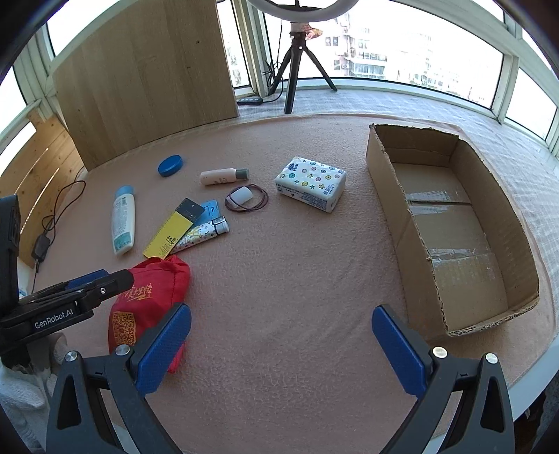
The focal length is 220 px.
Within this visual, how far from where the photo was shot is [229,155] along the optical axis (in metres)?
0.339

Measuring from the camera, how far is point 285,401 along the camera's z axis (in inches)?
6.00

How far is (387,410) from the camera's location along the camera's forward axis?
0.132m

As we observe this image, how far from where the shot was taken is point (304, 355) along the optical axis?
0.173m

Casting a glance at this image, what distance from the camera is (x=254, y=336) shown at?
0.188 m

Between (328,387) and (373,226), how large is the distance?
0.581 ft

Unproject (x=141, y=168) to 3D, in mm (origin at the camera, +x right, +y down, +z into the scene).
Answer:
(-304, -160, 378)

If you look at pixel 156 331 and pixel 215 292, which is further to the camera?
pixel 215 292

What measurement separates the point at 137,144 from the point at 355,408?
683mm

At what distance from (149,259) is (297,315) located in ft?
0.564

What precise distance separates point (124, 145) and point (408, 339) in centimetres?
68.6

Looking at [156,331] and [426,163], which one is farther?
[426,163]

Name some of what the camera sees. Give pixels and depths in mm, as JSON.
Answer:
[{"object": "table", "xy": [297, 279], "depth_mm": 212}]

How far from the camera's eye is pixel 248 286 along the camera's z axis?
215mm

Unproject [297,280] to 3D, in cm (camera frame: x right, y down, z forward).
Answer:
(1.6, 3.8, 21.2)

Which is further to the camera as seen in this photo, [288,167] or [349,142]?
[349,142]

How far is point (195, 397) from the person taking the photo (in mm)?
158

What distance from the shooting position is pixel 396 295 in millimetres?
188
